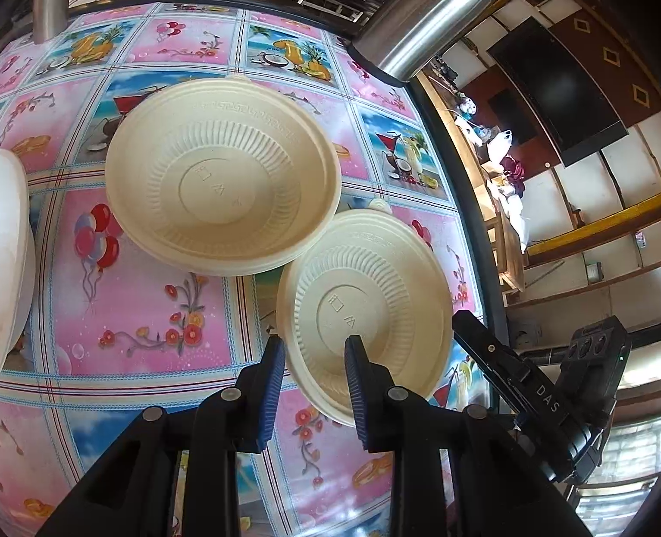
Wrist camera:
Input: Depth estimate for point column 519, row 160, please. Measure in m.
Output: 1.560 m
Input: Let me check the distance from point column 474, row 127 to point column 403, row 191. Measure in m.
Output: 2.084 m
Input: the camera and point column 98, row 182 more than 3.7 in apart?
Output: yep
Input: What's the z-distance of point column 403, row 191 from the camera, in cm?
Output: 28.2 cm
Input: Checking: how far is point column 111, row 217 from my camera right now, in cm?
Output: 12.9 cm
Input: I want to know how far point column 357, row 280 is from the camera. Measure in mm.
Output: 215 mm
